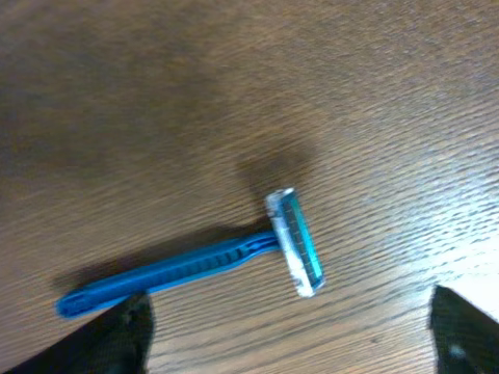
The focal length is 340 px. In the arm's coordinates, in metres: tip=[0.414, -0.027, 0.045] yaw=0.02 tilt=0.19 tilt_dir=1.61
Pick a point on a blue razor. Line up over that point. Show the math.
Blue razor: at (218, 258)
Where the gripper would land: (280, 254)
Offset right in the picture ~ -0.026 m
Offset up in the picture ~ -0.006 m
Picture right, in the arm's axes = (cos(yaw), sin(yaw)) = (cos(0.02), sin(0.02)) = (1.000, 0.020)
Picture up, in the arm's axes = (-sin(yaw), cos(yaw)) = (-0.020, 1.000)
Move = offset right * picture right + offset up * picture up = -0.026 * (1.000, 0.020) + (-0.006) * (-0.020, 1.000) = (-0.026, -0.007) m
Goal = tip + move = (0.414, -0.027) + (-0.026, -0.007) = (0.388, -0.034) m
Length of the move = sqrt((-0.026)**2 + (-0.007)**2) = 0.027 m
Lined up before the move (within 0.02 m)? 0.027 >= 0.02, so no
